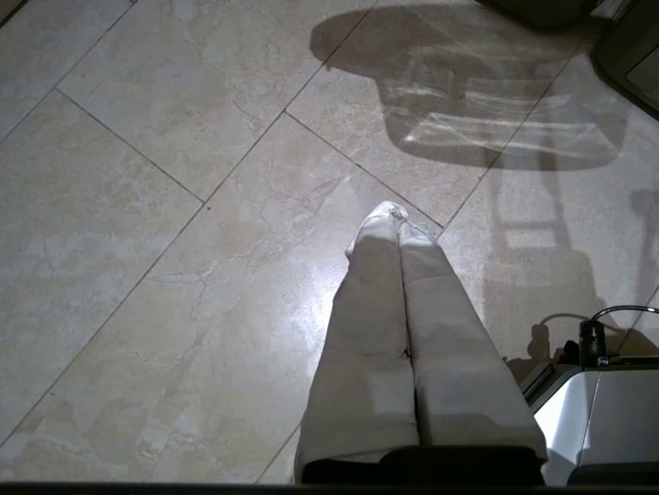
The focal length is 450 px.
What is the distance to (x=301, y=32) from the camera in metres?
0.818

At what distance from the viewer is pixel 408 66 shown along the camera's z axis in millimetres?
794

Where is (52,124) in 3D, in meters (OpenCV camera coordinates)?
(-0.470, -0.209, 0.793)

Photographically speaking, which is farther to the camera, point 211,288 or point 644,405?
point 211,288

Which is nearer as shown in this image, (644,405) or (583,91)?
(644,405)

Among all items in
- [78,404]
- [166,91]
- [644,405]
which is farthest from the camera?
[166,91]

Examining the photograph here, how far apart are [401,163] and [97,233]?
1.629 ft

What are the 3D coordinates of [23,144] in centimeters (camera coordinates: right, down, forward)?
(-51.3, -17.4, 78.5)

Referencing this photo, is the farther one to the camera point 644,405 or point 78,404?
point 78,404

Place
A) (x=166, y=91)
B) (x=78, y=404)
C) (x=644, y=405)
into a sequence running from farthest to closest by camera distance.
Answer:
(x=166, y=91) > (x=78, y=404) > (x=644, y=405)

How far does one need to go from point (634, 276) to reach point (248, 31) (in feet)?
2.601

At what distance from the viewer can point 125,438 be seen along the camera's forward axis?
0.667 metres

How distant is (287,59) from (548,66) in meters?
0.468

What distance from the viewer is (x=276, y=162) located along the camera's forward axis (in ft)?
2.439

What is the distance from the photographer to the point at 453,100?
0.776 metres

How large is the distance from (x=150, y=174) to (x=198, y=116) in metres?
0.130

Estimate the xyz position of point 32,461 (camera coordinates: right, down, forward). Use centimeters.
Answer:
(-42.5, 30.8, 66.0)

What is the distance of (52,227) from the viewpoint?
72.7cm

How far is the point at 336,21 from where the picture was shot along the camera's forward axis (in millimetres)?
819

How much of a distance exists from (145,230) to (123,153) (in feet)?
0.500

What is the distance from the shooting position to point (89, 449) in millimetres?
664

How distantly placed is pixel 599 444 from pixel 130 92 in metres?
0.861

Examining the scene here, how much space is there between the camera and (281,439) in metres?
0.668
